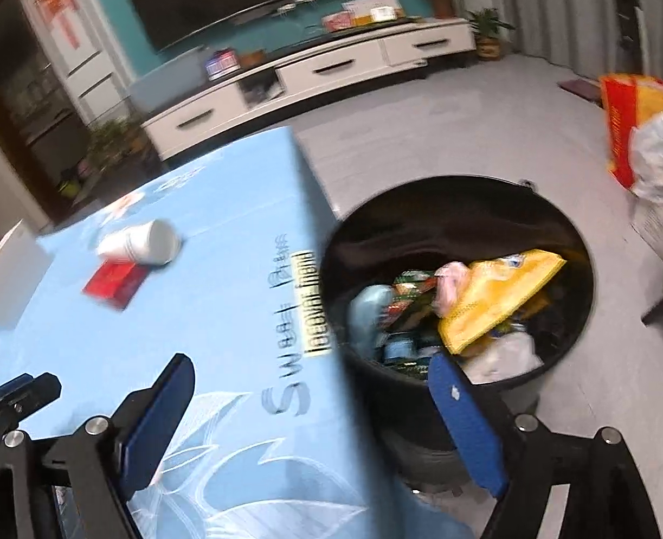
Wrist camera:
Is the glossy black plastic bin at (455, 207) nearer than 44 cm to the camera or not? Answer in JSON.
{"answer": true}
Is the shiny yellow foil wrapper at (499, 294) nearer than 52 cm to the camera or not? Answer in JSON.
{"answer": true}
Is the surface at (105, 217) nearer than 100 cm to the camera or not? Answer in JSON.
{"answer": true}
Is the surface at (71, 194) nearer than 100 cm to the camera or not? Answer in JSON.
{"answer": false}
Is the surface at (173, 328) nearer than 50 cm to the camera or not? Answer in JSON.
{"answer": true}
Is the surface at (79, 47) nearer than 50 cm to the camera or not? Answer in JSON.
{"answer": false}
